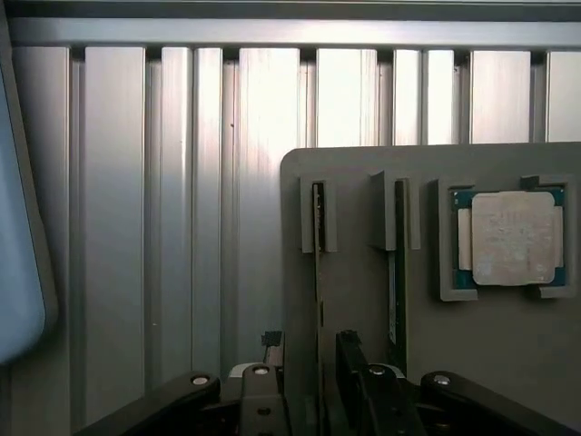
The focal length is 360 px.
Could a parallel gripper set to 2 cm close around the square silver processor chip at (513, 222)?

No.

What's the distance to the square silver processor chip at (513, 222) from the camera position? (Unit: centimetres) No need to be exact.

16 cm.

